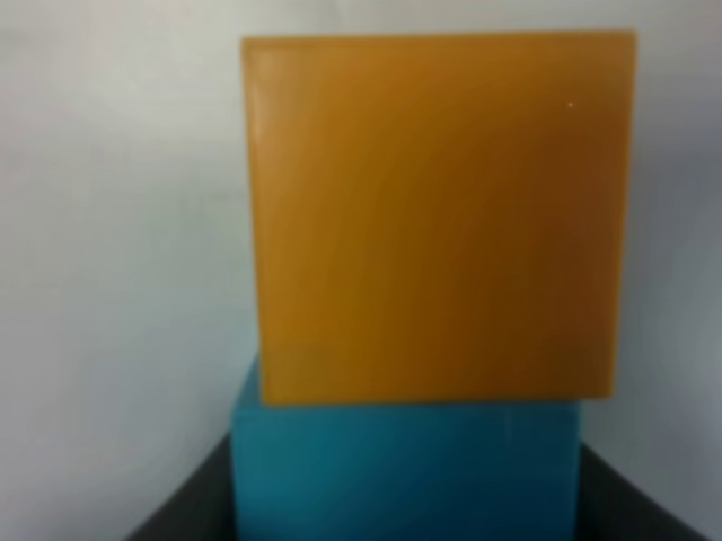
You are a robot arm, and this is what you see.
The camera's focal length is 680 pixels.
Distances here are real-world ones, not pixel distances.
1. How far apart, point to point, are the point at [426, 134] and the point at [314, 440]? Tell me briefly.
Around 39 millimetres.
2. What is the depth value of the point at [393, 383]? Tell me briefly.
About 81 millimetres.
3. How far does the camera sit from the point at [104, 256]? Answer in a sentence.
I'd estimate 108 millimetres.
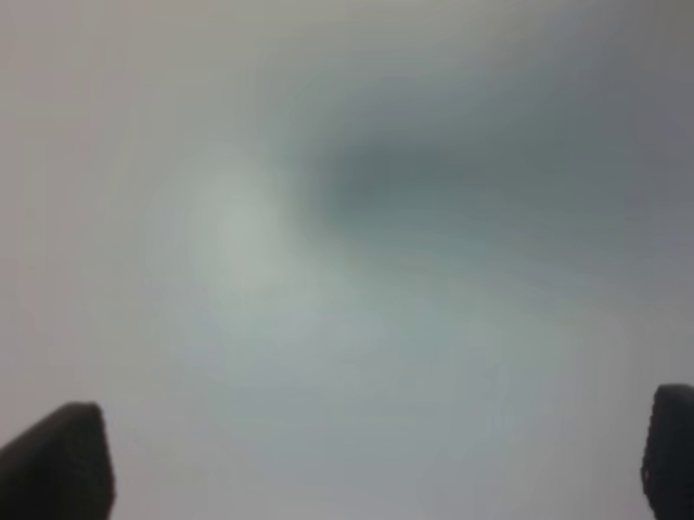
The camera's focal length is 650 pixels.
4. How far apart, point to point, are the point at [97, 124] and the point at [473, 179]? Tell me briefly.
Around 128 millimetres.
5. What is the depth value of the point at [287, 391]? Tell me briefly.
About 237 millimetres.
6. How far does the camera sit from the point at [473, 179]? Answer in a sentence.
I'd estimate 215 millimetres.
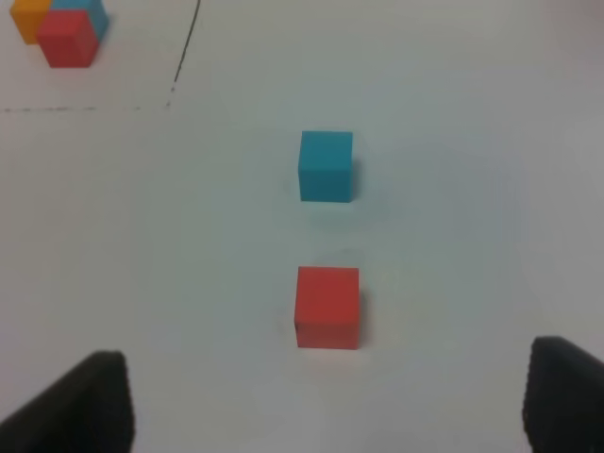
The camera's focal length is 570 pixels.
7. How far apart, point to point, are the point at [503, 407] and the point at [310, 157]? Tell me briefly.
Around 218 millimetres.
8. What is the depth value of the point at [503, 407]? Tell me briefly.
About 350 millimetres.
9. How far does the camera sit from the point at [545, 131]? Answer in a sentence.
I'd estimate 500 millimetres.
